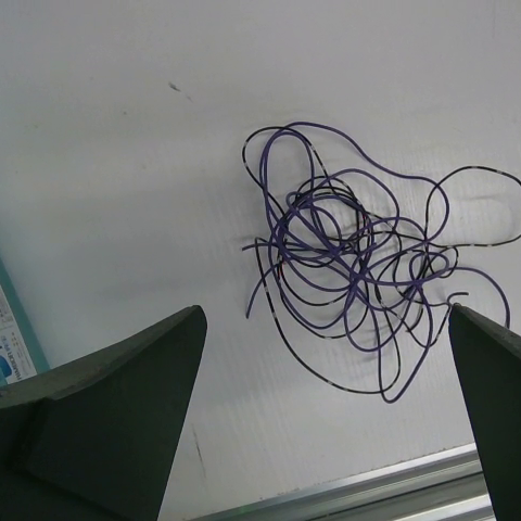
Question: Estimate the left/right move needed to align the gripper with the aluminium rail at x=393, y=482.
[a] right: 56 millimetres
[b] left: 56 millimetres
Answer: a

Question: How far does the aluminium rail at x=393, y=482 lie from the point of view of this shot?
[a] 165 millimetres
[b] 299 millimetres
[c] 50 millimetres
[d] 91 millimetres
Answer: b

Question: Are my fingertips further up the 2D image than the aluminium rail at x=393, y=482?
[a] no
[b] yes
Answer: b

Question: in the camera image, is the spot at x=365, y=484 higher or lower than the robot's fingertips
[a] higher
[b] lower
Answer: b

